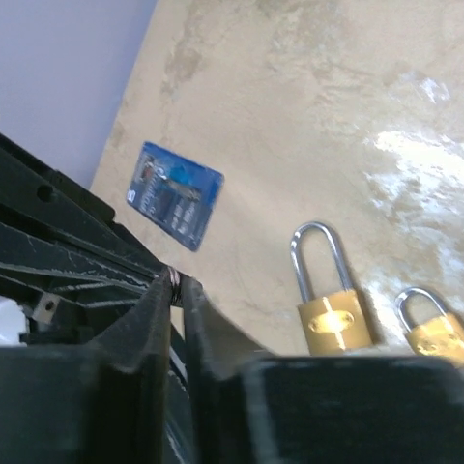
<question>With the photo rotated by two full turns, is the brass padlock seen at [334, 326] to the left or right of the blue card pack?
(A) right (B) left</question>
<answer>(A) right</answer>
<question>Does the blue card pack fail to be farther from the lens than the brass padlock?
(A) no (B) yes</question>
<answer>(A) no</answer>
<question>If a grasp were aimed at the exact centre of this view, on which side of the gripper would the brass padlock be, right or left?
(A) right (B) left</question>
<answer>(A) right</answer>
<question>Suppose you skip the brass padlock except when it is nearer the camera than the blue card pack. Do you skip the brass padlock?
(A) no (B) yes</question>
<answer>(A) no</answer>
